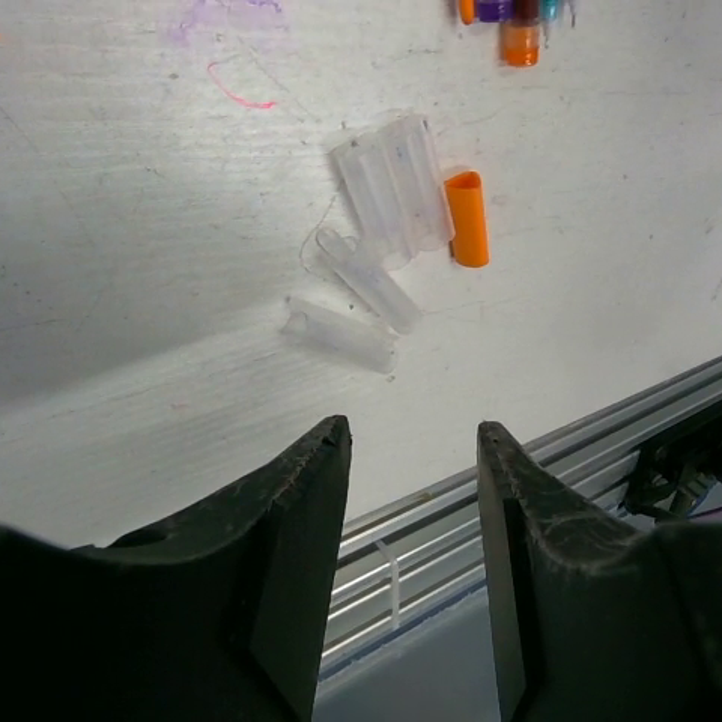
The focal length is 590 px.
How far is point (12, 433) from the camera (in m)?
0.15
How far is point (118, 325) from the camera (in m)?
0.15
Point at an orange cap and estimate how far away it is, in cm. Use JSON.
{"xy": [465, 191], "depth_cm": 18.4}
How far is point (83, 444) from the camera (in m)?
0.17
